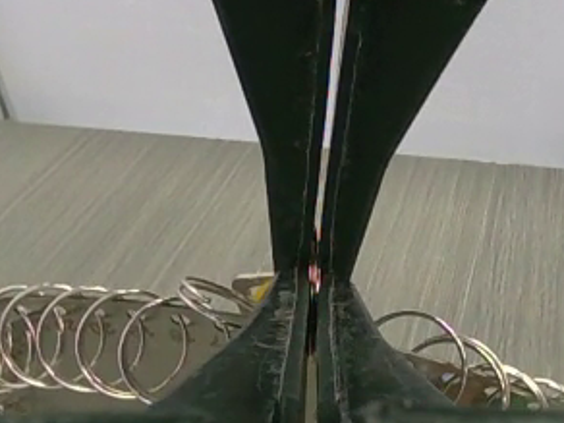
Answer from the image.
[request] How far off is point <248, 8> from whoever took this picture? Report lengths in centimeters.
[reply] 10.2cm
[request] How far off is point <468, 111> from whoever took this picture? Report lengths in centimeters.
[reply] 70.3cm
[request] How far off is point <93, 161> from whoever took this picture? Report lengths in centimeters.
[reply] 73.3cm
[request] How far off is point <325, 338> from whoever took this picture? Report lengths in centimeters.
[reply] 10.7cm
